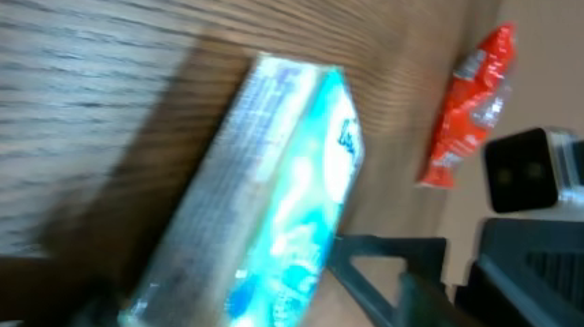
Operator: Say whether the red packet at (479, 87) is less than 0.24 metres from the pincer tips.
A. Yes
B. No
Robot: B.
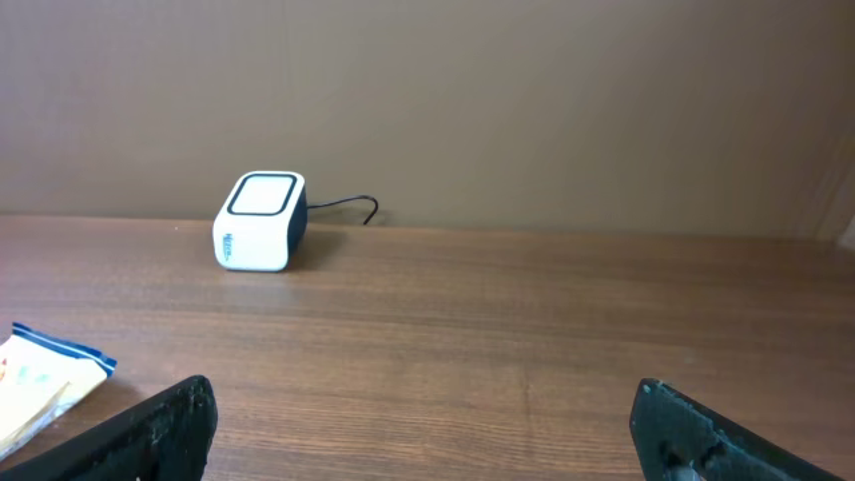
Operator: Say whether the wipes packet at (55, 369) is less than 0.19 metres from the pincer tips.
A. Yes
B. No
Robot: B.
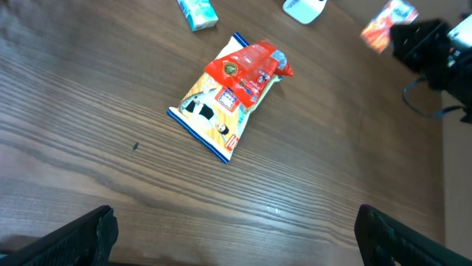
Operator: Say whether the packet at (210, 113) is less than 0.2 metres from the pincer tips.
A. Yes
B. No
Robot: B.
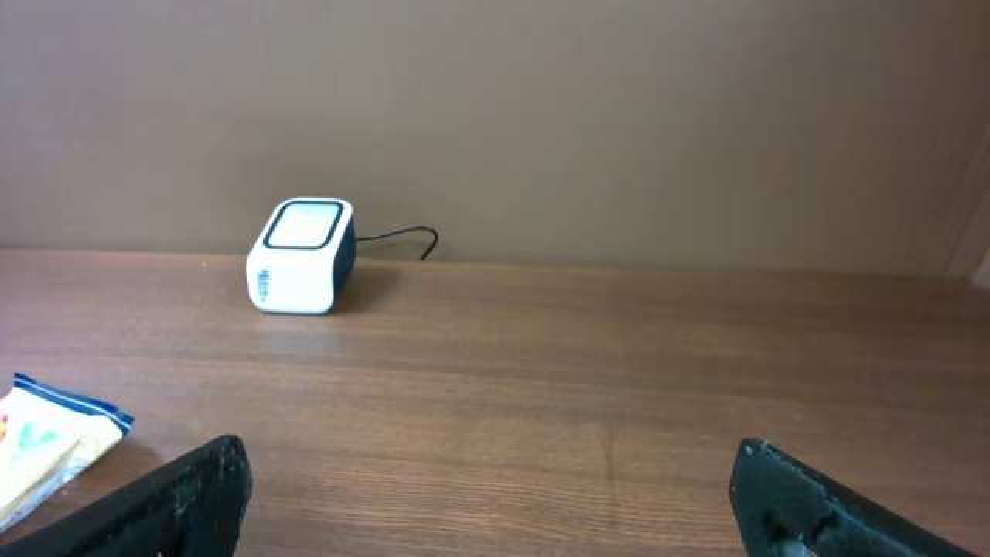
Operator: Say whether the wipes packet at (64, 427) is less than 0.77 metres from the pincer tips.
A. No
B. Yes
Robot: B.
